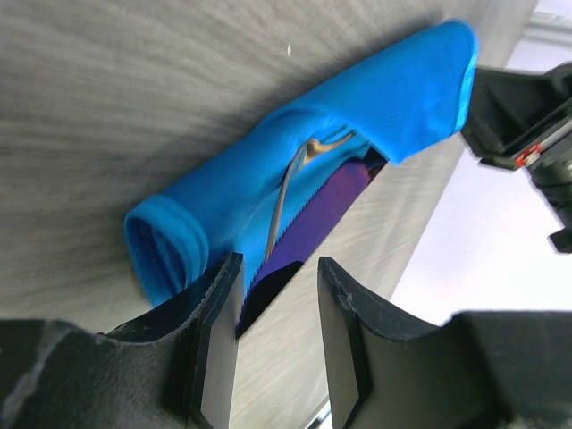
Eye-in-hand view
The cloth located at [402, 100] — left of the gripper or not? no
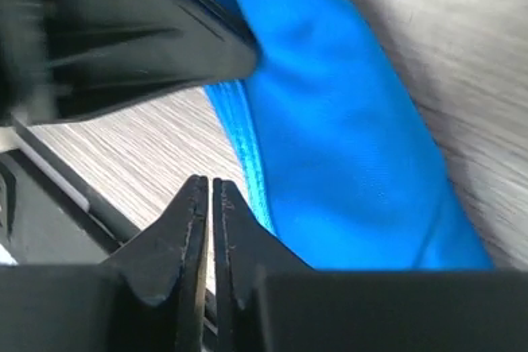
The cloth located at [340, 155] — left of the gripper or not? no
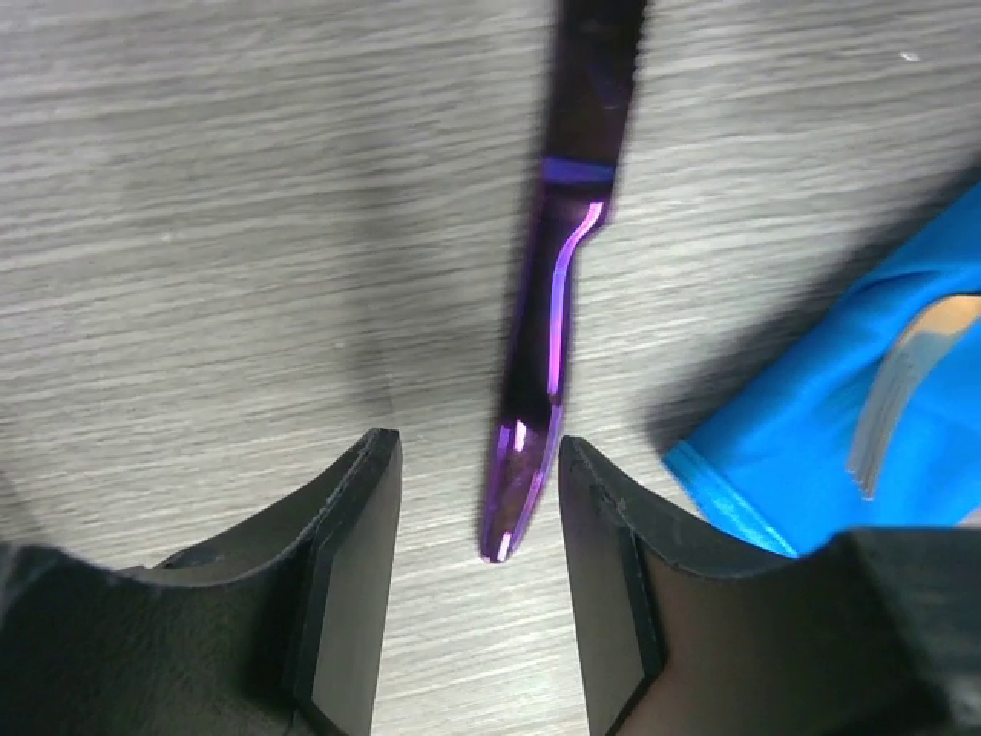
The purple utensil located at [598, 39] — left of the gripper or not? no
